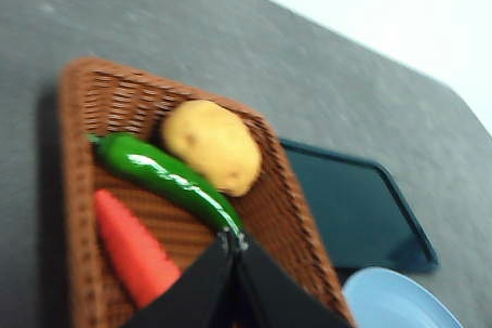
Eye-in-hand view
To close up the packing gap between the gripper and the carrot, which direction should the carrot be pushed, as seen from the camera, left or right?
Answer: Right.
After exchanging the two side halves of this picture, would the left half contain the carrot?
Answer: No.
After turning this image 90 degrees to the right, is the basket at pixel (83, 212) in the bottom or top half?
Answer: Top.
